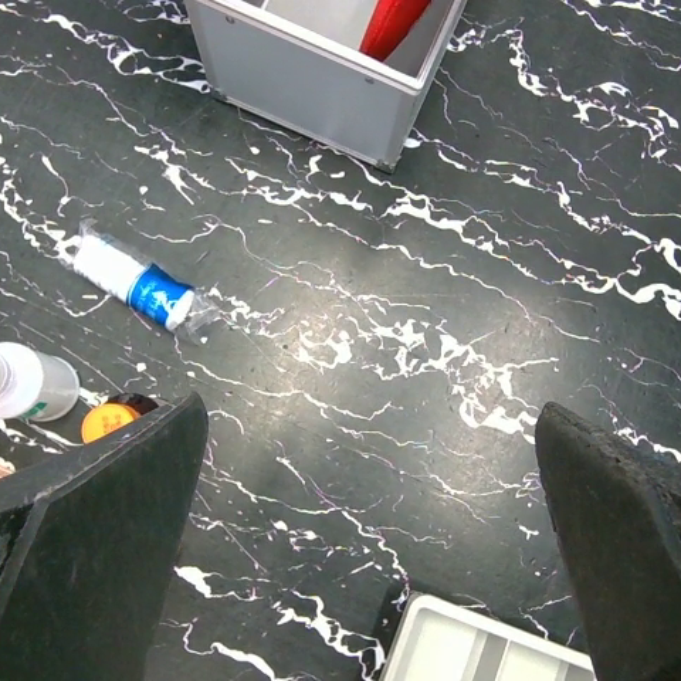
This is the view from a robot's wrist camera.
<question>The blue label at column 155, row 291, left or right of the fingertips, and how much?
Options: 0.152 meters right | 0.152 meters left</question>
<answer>0.152 meters left</answer>
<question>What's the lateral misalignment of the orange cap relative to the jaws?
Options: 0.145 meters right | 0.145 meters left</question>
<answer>0.145 meters left</answer>
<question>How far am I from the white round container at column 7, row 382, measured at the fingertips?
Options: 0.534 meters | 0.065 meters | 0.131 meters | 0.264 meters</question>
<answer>0.264 meters</answer>
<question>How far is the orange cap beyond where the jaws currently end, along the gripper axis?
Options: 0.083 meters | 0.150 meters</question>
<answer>0.083 meters</answer>
